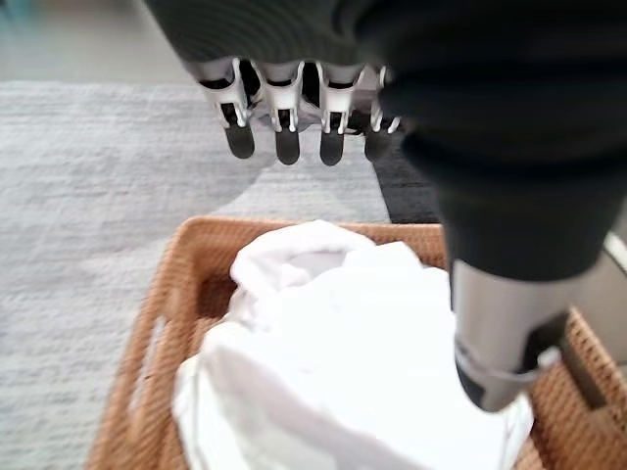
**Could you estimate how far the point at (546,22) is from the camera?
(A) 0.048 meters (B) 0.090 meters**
(A) 0.048 meters

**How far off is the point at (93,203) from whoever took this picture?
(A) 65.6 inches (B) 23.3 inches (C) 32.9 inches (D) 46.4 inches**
(B) 23.3 inches

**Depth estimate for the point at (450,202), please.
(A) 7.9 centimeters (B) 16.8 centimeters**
(A) 7.9 centimeters

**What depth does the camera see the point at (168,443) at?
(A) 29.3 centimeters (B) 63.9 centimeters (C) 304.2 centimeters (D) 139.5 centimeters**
(A) 29.3 centimeters

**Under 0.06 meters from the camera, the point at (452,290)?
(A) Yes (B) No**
(B) No

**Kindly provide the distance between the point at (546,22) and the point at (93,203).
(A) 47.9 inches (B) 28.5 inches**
(B) 28.5 inches

